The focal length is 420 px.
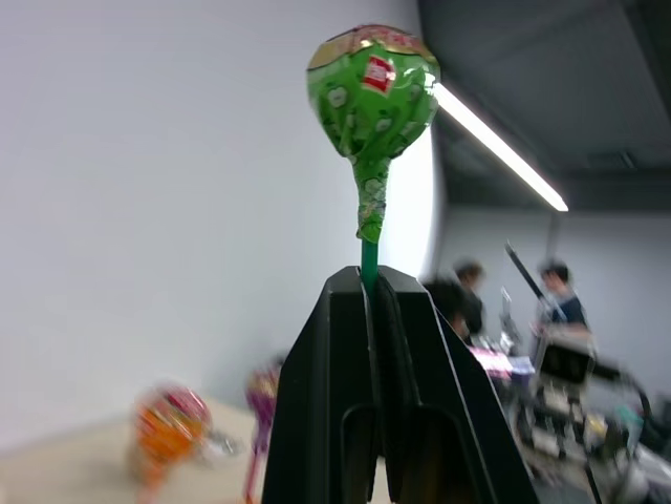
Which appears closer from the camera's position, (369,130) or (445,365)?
(445,365)

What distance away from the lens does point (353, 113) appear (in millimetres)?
97

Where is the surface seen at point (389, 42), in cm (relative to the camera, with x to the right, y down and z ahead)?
(1.3, -5.2, 10.2)

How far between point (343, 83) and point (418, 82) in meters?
0.019

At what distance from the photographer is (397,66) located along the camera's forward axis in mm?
98

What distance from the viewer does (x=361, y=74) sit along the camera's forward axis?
3.80 inches

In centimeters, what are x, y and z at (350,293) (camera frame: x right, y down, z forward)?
(0.3, 0.7, 7.5)

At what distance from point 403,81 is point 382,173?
0.073 feet

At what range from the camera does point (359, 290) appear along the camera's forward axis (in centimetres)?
7.6

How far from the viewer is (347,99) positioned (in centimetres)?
9.7

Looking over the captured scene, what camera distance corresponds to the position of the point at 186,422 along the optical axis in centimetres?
57.4

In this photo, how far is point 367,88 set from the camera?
0.096 meters

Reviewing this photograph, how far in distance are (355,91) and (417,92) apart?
1.6 cm

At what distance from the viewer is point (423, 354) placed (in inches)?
2.53

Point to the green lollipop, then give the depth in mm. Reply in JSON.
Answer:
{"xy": [371, 89], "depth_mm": 96}
